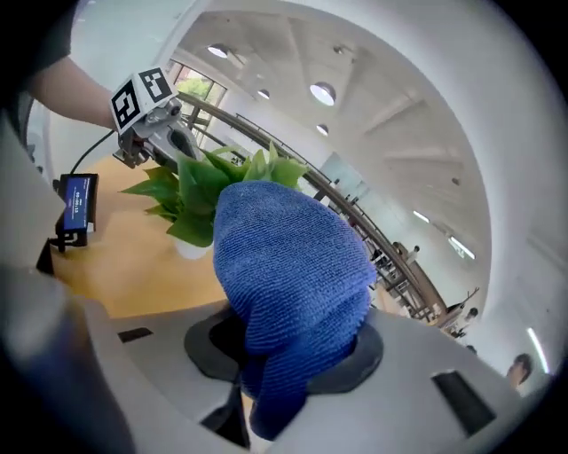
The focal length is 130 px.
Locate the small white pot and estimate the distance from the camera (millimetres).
(190, 249), 236 mm
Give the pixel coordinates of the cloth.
(293, 274)
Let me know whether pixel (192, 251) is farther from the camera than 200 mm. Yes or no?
Yes.
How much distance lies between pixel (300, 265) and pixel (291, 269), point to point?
As the crow flies, pixel (300, 265) to pixel (291, 269) is 5 mm.
